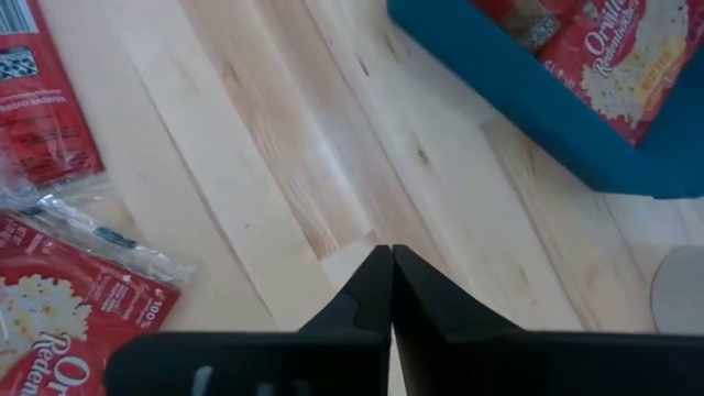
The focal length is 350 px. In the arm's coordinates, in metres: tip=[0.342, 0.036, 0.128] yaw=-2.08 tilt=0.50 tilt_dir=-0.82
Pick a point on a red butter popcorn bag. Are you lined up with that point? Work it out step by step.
Red butter popcorn bag: pixel (617, 55)
Going straight down, the gripper lands at: (338, 249)
Gap right in the picture ≈ 0.204 m
Gap up in the picture ≈ 0.143 m
Picture right, in the arm's axes = (cos(yaw), sin(yaw)) = (cos(-2.08), sin(-2.08)) = (-0.487, -0.873)
Picture up, in the arm's axes = (-sin(yaw), cos(yaw)) = (0.873, -0.487)
Move = gap right * picture right + gap up * picture up = 0.204 * (-0.487, -0.873) + 0.143 * (0.873, -0.487) = (0.025, -0.248) m
New position = tip + move = (0.342, 0.036) + (0.025, -0.248) = (0.367, -0.212) m
Distance to move = sqrt(0.025^2 + (-0.248)^2) = 0.249 m
Lined up (within 0.02 m)? 0.249 >= 0.02, so no
